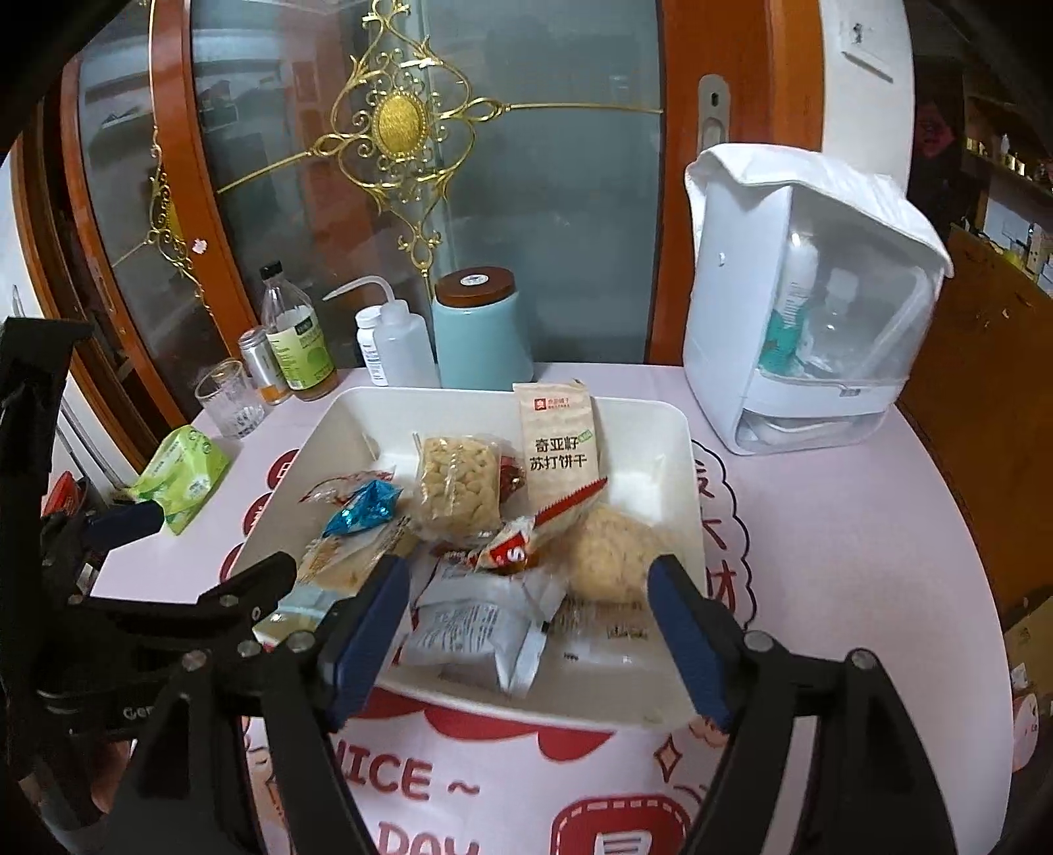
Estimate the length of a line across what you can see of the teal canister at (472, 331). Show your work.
Real span ≈ 9.8 cm
Opposite edges: (434, 337), (525, 323)
Span in the image = √((525 − 434)² + (337 − 323)²) = 92 px
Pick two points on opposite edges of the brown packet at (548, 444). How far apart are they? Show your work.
Real span ≈ 5.8 cm
Opposite edges: (523, 448), (596, 439)
Span in the image = √((596 − 523)² + (448 − 439)²) = 74 px
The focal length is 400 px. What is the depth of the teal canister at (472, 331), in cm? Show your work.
Depth = focal length × real span ÷ span in the image = 400 × 9.8 ÷ 92 = 42.6 cm
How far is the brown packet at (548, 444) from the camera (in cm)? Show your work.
Depth = focal length × real span ÷ span in the image = 400 × 5.8 ÷ 74 = 31.4 cm
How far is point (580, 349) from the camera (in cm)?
55.2
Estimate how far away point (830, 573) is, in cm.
27.9
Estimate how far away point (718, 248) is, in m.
0.298
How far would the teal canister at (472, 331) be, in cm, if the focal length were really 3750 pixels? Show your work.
Depth = focal length × real span ÷ span in the image = 3750 × 9.8 ÷ 92 = 399.5 cm
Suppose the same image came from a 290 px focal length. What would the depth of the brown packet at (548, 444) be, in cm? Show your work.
Depth = focal length × real span ÷ span in the image = 290 × 5.8 ÷ 74 = 22.7 cm
